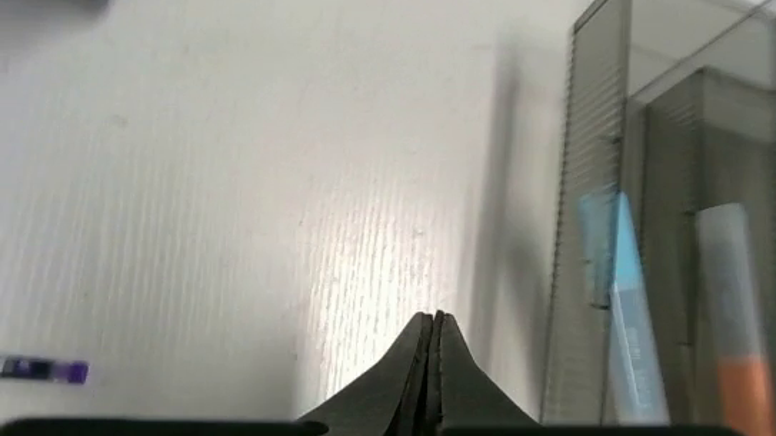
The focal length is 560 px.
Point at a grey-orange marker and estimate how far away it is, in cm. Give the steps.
Location: (736, 345)
Opposite edges: (712, 334), (760, 327)
Span in the image = √((760 - 712)² + (334 - 327)²) = 49 px
Physical span ≈ 2.2 cm
Depth = focal length × physical span / span in the image = 560 × 2.2 / 49 = 25.1 cm
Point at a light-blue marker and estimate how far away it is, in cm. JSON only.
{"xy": [628, 322], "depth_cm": 23.1}
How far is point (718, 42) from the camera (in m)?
0.287
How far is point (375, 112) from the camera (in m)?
0.303
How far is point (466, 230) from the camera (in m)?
0.310
